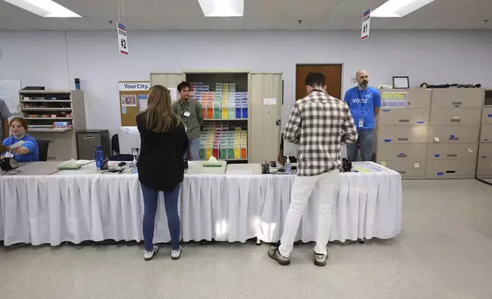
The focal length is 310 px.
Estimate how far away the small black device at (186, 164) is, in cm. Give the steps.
Edge pixels: (184, 155), (186, 172)
Actual size ≈ 15.6 cm
Size in the image = sqrt((186 - 184)^2 + (172 - 155)^2) = 17 px
Depth = focal length * actual size / size in the image = 310 * 15.6 / 17 = 284.5 cm
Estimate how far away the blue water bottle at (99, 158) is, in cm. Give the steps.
Edge pixels: (99, 144), (99, 169)
Actual size ≈ 24.9 cm
Size in the image = 169 - 144 = 25 px
Depth = focal length * actual size / size in the image = 310 * 24.9 / 25 = 308.8 cm
